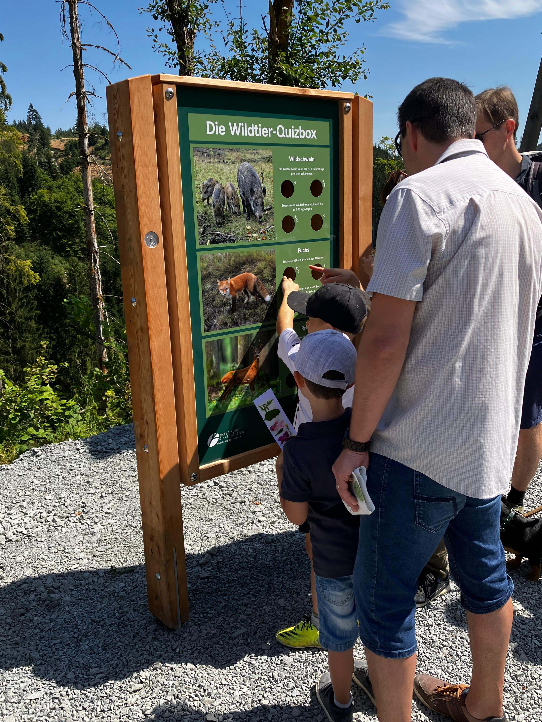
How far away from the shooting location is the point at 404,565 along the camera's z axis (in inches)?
58.5

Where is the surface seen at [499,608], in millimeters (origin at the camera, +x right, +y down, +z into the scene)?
(669, 724, 1696)

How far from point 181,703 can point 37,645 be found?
29.6 inches

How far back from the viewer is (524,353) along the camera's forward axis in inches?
61.6

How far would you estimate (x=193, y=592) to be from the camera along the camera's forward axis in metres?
2.80

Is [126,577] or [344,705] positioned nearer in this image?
[344,705]

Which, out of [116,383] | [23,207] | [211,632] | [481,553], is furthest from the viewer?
[23,207]

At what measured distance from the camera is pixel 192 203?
2271 millimetres

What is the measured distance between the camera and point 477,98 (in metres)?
2.68

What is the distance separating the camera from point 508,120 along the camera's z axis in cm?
262

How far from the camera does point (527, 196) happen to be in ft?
4.85

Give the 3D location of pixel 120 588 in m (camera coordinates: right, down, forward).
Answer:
(-0.75, 1.12, 2.86)

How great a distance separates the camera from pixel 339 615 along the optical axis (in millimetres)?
1816

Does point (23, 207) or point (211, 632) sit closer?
point (211, 632)

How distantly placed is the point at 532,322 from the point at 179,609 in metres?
1.90

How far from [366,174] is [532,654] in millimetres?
2329

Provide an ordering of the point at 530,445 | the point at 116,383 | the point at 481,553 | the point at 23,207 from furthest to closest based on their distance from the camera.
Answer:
the point at 23,207 → the point at 116,383 → the point at 530,445 → the point at 481,553

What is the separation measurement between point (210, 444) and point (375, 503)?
1164 millimetres

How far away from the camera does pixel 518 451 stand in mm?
2985

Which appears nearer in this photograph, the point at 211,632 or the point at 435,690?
the point at 435,690

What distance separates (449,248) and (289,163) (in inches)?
58.4

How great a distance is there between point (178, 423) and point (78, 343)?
1153 inches

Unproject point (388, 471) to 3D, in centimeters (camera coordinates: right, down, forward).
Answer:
(30, 28, 149)
